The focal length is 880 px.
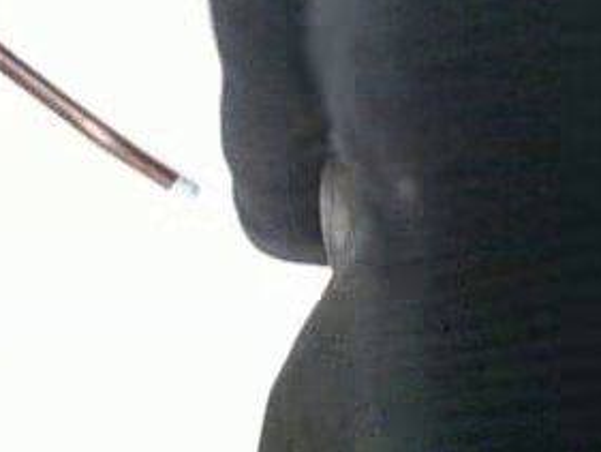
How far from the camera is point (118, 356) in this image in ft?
2.79

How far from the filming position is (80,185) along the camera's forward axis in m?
0.87

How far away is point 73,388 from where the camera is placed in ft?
2.84

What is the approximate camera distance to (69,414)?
866 millimetres

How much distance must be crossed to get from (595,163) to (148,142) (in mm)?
791

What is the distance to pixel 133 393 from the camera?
84.2 cm

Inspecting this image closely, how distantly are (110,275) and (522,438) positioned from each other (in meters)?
0.81

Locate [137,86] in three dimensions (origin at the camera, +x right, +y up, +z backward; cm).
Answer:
(-15.3, 13.4, -84.3)

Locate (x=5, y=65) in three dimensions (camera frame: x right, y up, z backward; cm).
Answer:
(-24.3, 13.5, -74.9)

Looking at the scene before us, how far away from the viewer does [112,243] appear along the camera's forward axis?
0.85 m

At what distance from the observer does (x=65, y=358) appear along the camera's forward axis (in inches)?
34.27

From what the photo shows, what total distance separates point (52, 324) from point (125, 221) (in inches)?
4.80

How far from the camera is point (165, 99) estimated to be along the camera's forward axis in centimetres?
83.1

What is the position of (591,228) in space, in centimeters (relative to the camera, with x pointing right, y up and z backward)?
(2.4, 0.0, -6.8)

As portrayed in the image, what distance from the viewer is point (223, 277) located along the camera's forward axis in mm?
808
